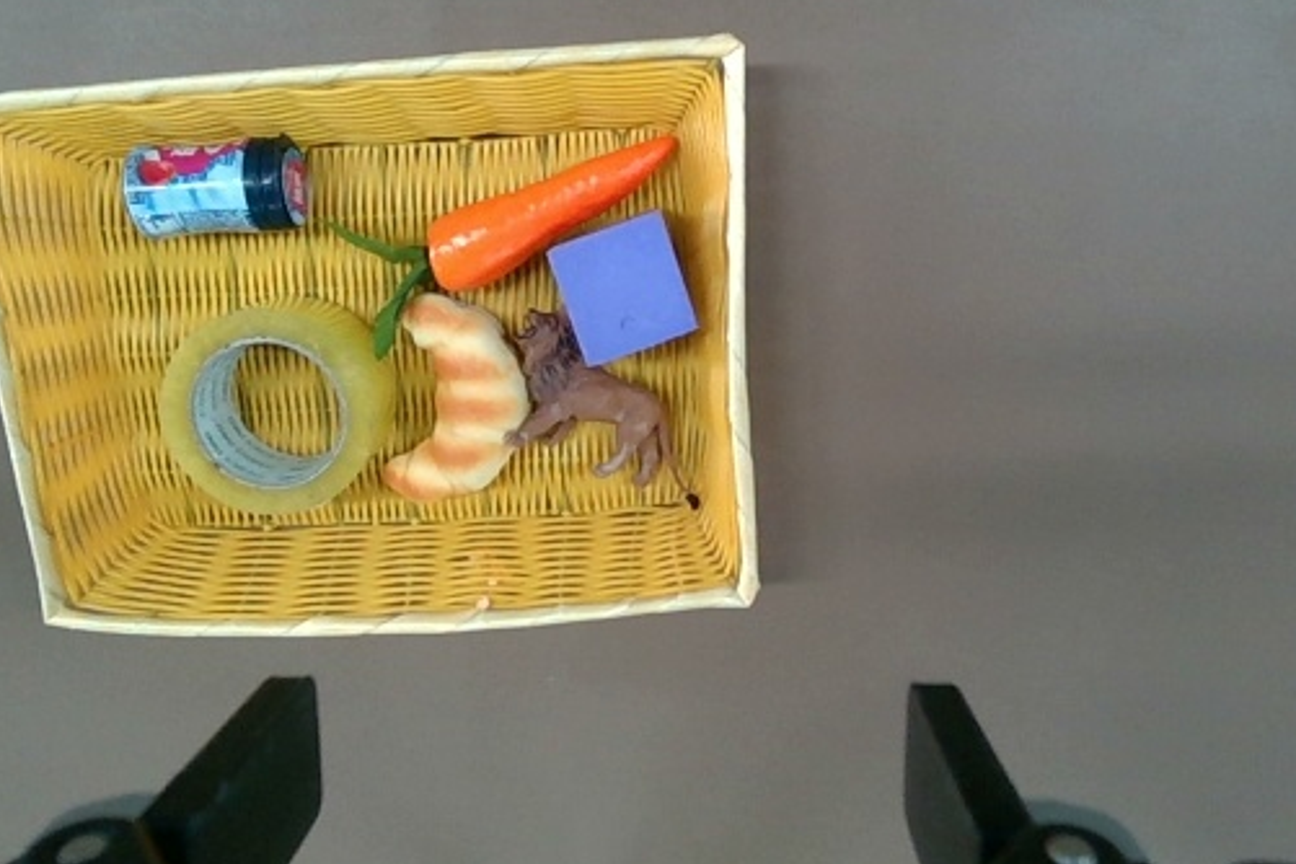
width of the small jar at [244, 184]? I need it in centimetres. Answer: 4.2 centimetres.
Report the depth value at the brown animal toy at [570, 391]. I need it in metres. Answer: 0.536 metres.
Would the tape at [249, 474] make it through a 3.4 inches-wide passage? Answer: No.
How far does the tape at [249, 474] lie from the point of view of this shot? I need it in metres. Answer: 0.533 metres.
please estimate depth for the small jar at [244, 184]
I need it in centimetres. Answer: 49.6 centimetres.
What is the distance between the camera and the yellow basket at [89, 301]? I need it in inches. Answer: 21.6 inches.
